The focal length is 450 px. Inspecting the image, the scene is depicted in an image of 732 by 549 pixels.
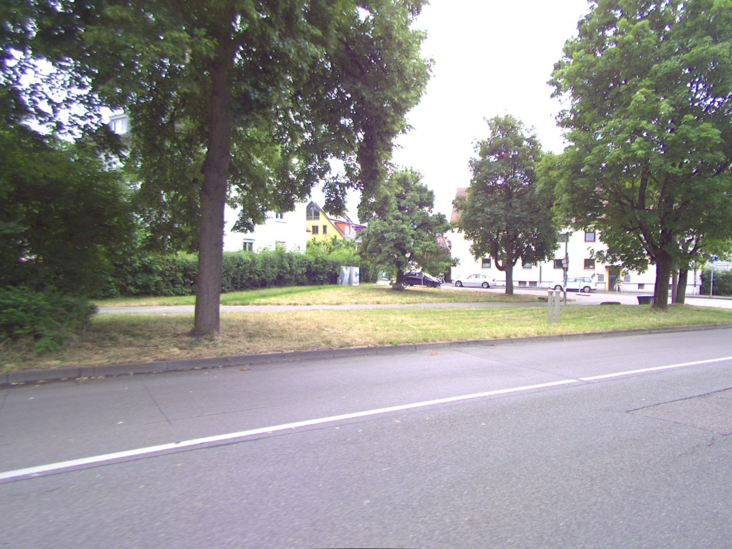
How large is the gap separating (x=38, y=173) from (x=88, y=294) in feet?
7.36

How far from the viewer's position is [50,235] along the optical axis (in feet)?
28.4

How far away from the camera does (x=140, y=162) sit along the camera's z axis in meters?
10.2

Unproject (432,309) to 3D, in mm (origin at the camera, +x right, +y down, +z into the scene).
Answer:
(2706, 1389, 18346)

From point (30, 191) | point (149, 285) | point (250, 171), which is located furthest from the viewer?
point (149, 285)

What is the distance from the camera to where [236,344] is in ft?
27.5

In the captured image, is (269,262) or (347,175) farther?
(269,262)

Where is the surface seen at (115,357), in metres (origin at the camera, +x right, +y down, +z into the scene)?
(-4.06, 1.29, 7.30)

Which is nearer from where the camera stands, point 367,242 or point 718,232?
point 718,232

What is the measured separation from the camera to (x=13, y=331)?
22.5ft

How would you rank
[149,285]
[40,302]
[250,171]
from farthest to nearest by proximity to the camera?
1. [149,285]
2. [250,171]
3. [40,302]

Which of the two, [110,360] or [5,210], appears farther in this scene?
[5,210]

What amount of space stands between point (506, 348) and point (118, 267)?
1617 cm

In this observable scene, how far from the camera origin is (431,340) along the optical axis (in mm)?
10265

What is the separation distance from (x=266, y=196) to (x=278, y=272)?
1567 cm

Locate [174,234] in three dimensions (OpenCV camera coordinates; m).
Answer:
(-4.81, -0.97, 11.37)

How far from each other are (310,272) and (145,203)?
2284 cm

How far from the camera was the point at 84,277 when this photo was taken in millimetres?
8723

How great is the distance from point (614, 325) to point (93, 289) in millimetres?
14247

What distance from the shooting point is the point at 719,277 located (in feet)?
142

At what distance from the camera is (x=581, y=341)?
11.6 meters

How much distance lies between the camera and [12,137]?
7082mm

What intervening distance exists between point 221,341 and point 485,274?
41037mm
